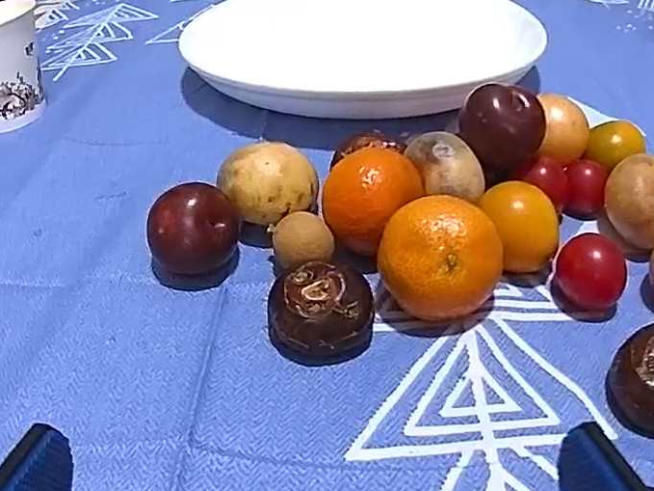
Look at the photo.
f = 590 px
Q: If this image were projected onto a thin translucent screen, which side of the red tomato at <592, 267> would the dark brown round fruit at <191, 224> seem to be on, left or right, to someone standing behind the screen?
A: Right.
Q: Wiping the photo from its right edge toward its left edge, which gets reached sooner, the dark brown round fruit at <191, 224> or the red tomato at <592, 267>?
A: The red tomato.
